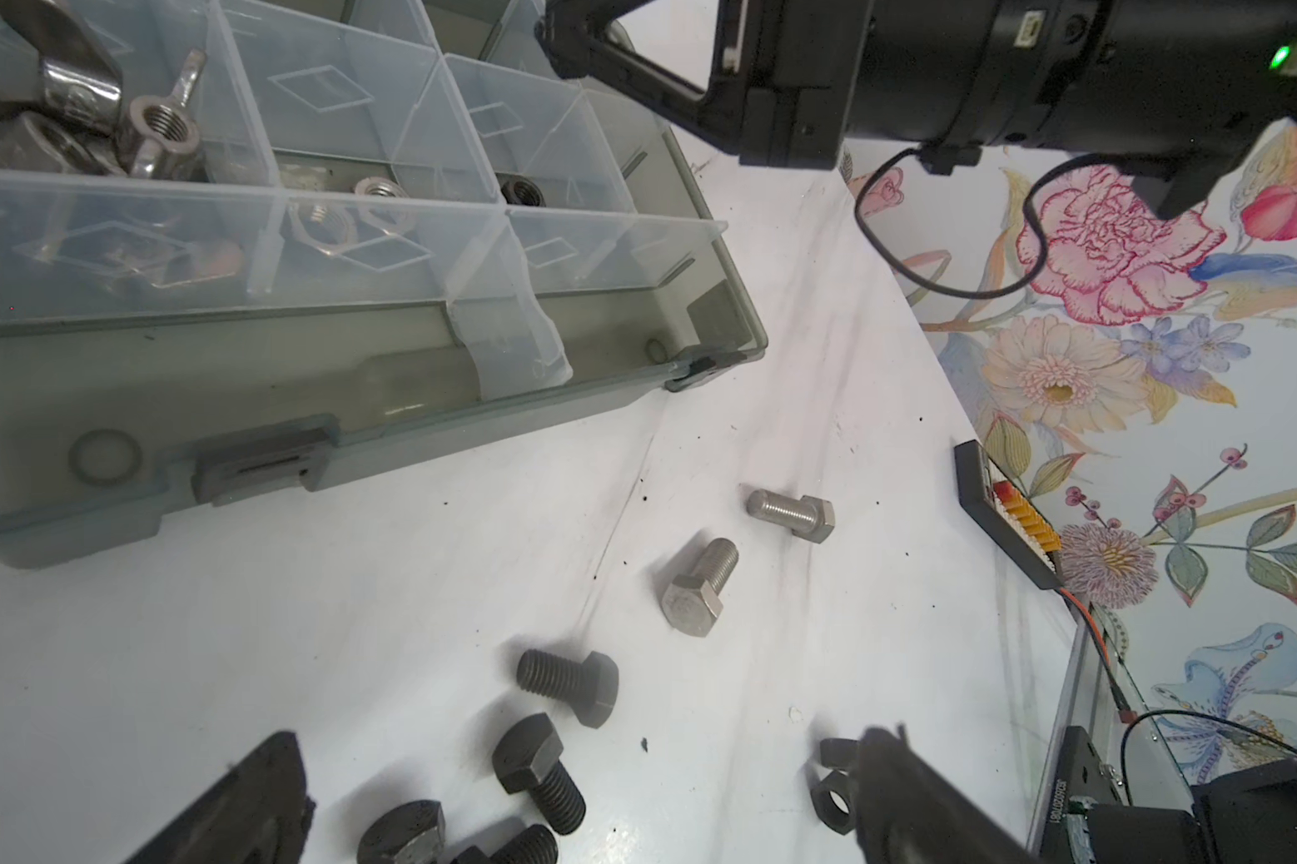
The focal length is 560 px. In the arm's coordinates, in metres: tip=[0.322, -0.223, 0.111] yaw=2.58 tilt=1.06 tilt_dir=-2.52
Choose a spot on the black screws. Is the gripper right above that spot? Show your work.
Black screws: pixel (401, 860)
Going straight down, the gripper lands at: (383, 763)
Offset right in the image ≈ 0.001 m
Offset up in the image ≈ -0.021 m
Image right, in the arm's axes = (cos(yaw), sin(yaw)) = (cos(2.58), sin(2.58)) = (-0.846, 0.533)
Image up, in the arm's axes = (-sin(yaw), cos(yaw)) = (-0.533, -0.846)
Move = offset right × image right + offset up × image up = 0.001 × (-0.846, 0.533) + (-0.021) × (-0.533, -0.846) = (0.010, 0.018) m
Goal = tip + move = (0.322, -0.223) + (0.010, 0.018) = (0.332, -0.205) m
Distance to move = √(0.010² + 0.018²) = 0.021 m
Lined up (within 0.02 m)? 0.021 ≥ 0.02, so no
